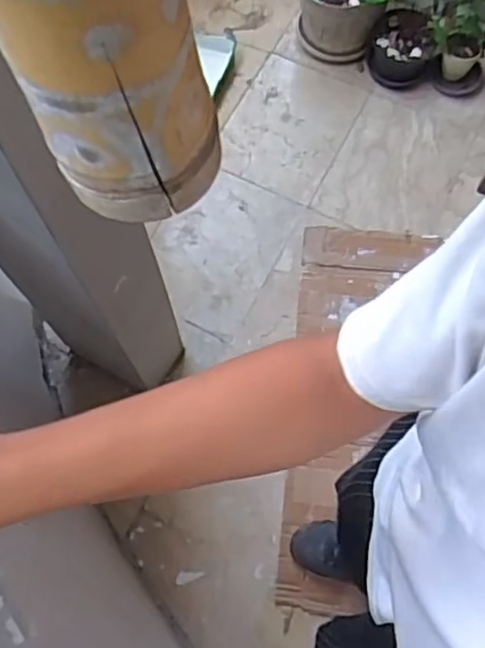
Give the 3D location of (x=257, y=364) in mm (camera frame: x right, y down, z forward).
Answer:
(9, 23, 387)

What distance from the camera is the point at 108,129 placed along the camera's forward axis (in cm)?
19.8

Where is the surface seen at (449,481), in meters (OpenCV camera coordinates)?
(0.127, 0.095, 0.407)

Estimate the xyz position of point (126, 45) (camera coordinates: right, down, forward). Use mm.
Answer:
(-32, -76, 173)

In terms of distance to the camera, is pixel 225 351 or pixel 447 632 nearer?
pixel 447 632

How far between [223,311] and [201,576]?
57.4 centimetres

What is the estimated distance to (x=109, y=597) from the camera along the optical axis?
4.271ft

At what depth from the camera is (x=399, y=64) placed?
1659 millimetres

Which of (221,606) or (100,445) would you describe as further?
(221,606)

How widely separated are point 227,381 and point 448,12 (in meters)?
1.506

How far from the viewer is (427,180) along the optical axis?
163.7 cm

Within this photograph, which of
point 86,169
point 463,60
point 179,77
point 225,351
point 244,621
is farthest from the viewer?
point 463,60

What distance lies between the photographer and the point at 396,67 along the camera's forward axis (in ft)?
5.483

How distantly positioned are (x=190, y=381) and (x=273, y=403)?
0.162ft

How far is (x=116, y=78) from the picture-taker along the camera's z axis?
0.181 metres

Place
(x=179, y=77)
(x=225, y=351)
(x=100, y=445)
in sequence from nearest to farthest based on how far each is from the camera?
(x=179, y=77) < (x=100, y=445) < (x=225, y=351)

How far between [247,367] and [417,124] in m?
1.460

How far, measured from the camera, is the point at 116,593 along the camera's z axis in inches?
51.57

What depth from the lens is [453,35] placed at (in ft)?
5.234

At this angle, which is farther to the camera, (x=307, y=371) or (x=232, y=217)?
(x=232, y=217)

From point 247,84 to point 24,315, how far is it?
0.909 m

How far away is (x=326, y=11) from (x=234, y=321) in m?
0.810

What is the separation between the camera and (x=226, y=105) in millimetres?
1770
